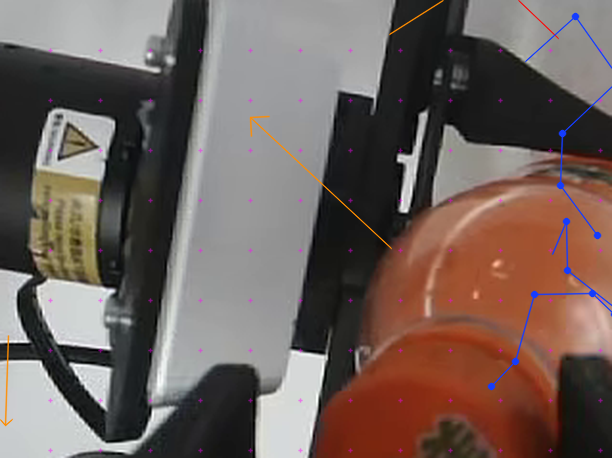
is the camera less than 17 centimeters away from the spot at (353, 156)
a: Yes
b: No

b

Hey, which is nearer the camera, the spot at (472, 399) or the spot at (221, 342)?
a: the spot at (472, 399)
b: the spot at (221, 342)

a

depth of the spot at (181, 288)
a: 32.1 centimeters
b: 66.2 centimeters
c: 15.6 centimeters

c

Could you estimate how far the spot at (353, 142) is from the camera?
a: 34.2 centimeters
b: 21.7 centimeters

b

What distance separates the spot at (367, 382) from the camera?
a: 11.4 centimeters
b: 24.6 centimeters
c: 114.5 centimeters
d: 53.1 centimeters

a

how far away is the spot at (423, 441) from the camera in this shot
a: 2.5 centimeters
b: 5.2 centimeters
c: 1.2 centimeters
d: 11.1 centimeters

d

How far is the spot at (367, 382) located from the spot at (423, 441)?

1.0 centimeters

